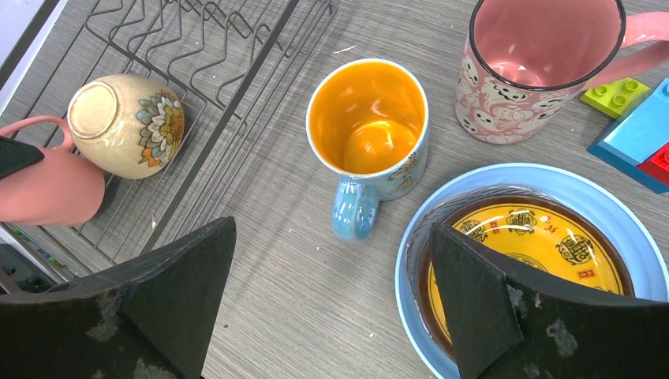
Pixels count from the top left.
Would light from a torch held at the pink mug at (544, 43) have to travel left or right across the picture to reach the blue mug at (368, 112)?
=> left
Which would survive longer if the image were gradually cropped from the right: the blue mug at (368, 112) or the pink mug at (544, 43)?
=> the blue mug
